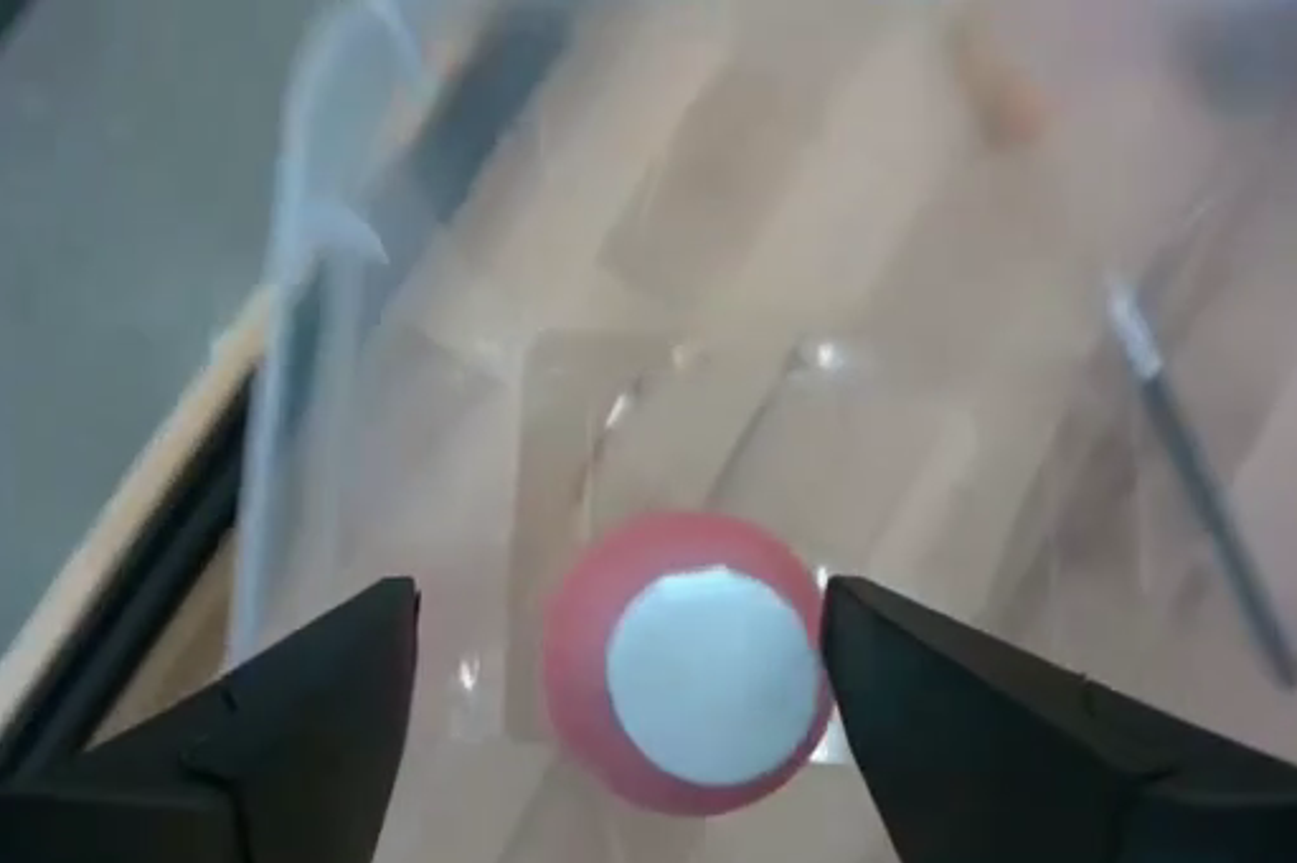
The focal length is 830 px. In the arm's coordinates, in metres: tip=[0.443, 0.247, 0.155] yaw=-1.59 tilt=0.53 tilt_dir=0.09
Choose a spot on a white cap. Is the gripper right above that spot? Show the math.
White cap: pixel (709, 651)
Spot straight below the gripper: (626, 607)
Offset right in the image ≈ 0.010 m
Offset up in the image ≈ -0.006 m
Image right, in the arm's axes = (cos(yaw), sin(yaw)) = (cos(-1.59), sin(-1.59)) = (-0.019, -1.000)
Image up, in the arm's axes = (-sin(yaw), cos(yaw)) = (1.000, -0.019)
Move = offset right × image right + offset up × image up = 0.010 × (-0.019, -1.000) + (-0.006) × (1.000, -0.019) = (-0.006, -0.010) m
New position = tip + move = (0.443, 0.247) + (-0.006, -0.010) = (0.437, 0.237) m
Length of the move = √((-0.006)² + (-0.010)²) = 0.012 m
Lined up (within 0.02 m)? 0.012 < 0.02, so yes
